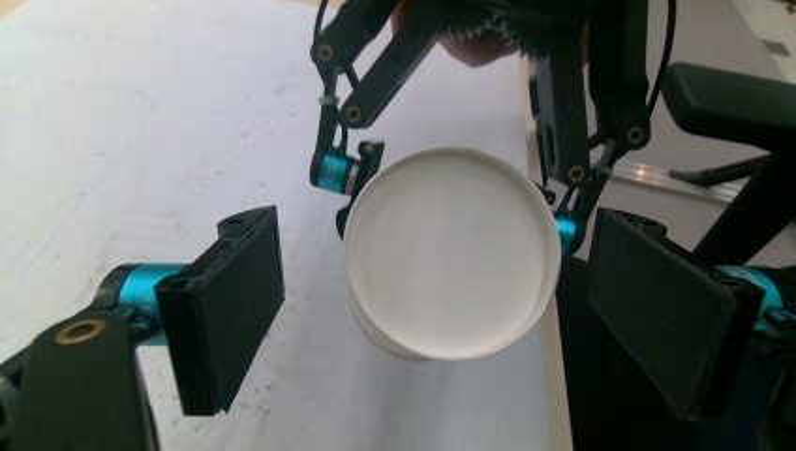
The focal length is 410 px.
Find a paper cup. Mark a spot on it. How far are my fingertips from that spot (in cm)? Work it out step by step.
Where the fingertips would meet: pixel (432, 252), depth ≈ 11.4 cm
Paper cup: pixel (451, 237), depth ≈ 10.6 cm
Forward = object depth - fingertip depth = 10.6 - 11.4 = -0.8 cm
Right of the fingertips ≈ 0.4 cm
Down from the fingertips ≈ -0.4 cm
Distance = √(forward² + right² + down²) = √((-0.8)² + 0.4² + (-0.4)²) = 1.0 cm
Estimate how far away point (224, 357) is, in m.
0.074
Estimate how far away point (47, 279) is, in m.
0.230
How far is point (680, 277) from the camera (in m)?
0.072
